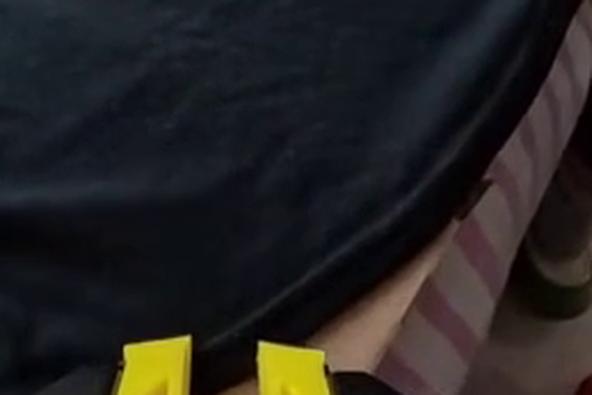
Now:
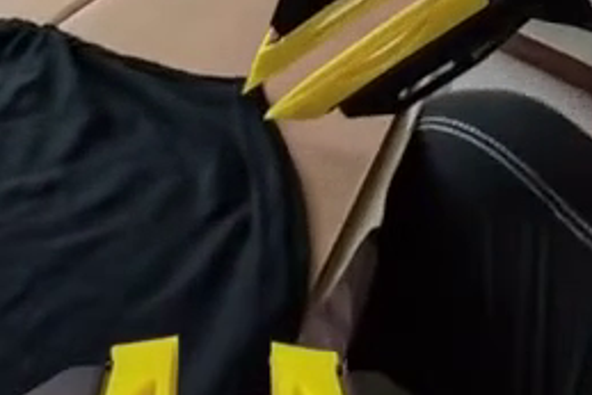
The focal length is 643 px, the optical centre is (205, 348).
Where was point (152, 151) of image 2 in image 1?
out of view
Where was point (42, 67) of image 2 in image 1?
out of view
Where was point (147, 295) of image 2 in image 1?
out of view
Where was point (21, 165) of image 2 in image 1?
out of view
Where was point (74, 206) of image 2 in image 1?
out of view
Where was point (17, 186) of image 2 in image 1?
out of view
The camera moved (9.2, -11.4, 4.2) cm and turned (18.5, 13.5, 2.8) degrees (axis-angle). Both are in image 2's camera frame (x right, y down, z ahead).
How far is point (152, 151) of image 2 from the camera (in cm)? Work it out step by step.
Match in image 1: out of view, so can't triangulate
Depth ≈ 47.6 cm
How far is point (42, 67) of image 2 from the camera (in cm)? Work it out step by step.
Match in image 1: out of view, so can't triangulate
Depth ≈ 51.8 cm
